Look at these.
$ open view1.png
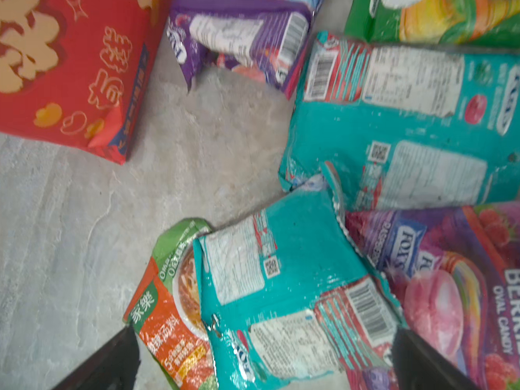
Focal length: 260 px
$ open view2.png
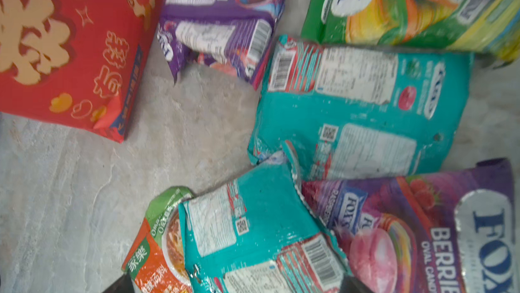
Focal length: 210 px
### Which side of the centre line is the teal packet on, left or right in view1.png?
Right.

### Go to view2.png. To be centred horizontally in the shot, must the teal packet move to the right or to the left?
Left.

